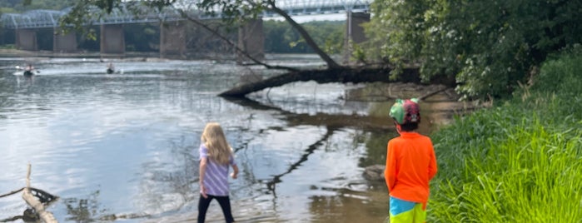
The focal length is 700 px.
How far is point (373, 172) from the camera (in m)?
12.277
